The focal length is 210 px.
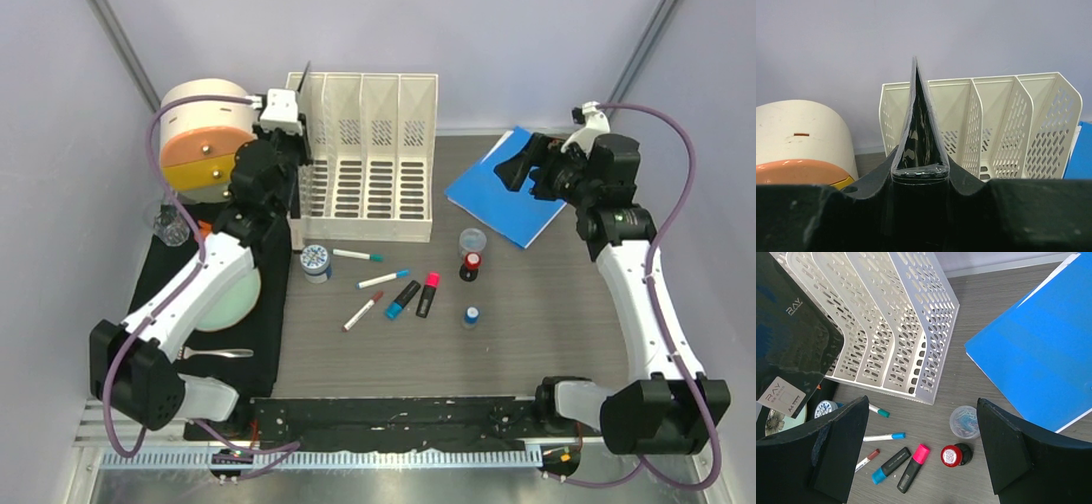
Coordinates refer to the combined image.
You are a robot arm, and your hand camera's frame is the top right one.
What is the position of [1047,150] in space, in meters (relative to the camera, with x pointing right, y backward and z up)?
(0.256, -0.425, -0.049)

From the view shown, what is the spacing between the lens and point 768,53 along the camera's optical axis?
416 millimetres

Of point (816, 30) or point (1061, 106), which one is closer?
point (1061, 106)

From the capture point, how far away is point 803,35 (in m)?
0.401

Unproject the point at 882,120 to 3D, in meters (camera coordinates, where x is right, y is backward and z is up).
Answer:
(-0.068, -0.335, 0.011)

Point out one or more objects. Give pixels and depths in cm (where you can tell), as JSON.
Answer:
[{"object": "white file rack", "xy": [1010, 123], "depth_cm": 41.0}, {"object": "thin black folder", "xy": [917, 120]}, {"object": "thin black book", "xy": [917, 134]}]

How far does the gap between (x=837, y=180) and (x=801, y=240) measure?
0.345 meters

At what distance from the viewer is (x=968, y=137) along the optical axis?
446 mm

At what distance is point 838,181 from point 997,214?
1.161ft

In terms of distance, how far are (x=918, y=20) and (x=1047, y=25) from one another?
0.279m

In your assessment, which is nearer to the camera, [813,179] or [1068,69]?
[813,179]

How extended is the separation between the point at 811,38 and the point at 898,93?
21.1 cm

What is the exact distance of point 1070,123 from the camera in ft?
1.146

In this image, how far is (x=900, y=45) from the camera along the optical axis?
1.434 ft

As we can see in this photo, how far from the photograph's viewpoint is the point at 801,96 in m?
0.492

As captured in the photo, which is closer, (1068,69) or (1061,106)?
(1061,106)

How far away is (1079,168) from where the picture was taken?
0.530 m

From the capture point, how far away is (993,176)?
526 millimetres
